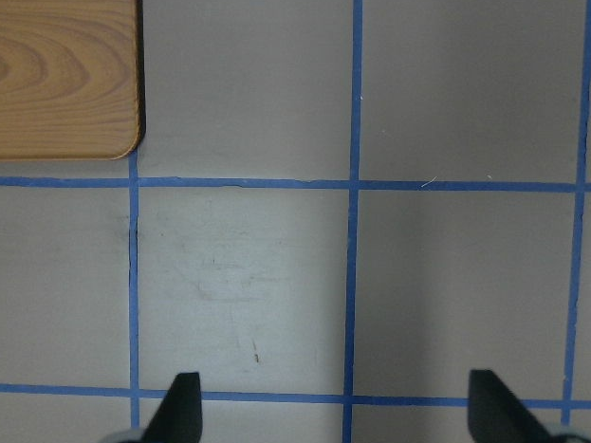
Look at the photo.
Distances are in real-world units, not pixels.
How far does the spot at pixel (252, 212) sit from the spot at pixel (331, 64)?
Answer: roughly 7.1 inches
Depth to the spot at pixel (399, 275), please.
Answer: It's about 18.8 inches away.
Camera-to-spot at pixel (434, 368) range?
Answer: Depth: 19.0 inches.
What's the distance to the spot at pixel (331, 64) from the camera position?
Answer: 18.4 inches, roughly.
Please tell me the depth of the spot at pixel (498, 62) as seen from the camera.
Answer: That's 18.1 inches.
Give an estimate of the distance between the spot at pixel (37, 86) and the spot at pixel (498, 62).
Answer: Best guess: 19.5 inches.
quick q: the spot at pixel (476, 329) under 9.7 inches from the cam? (yes/no)
Answer: no
